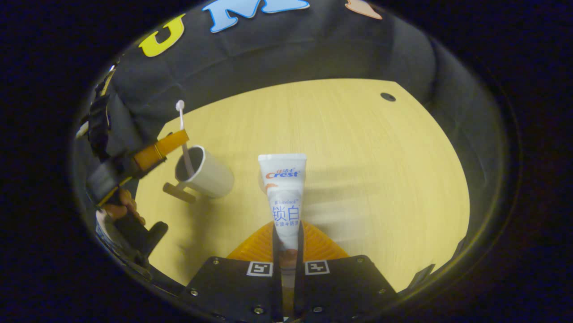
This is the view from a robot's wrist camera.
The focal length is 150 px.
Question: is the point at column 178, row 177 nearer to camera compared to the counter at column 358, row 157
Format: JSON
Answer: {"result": true}

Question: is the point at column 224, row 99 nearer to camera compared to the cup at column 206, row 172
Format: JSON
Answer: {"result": false}

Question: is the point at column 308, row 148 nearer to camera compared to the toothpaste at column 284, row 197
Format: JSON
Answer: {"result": false}

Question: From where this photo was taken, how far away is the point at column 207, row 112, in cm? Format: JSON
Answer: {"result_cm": 48.1}

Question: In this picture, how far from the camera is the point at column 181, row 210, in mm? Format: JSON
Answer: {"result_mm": 271}

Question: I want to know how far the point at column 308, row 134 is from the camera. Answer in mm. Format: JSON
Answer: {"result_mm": 294}

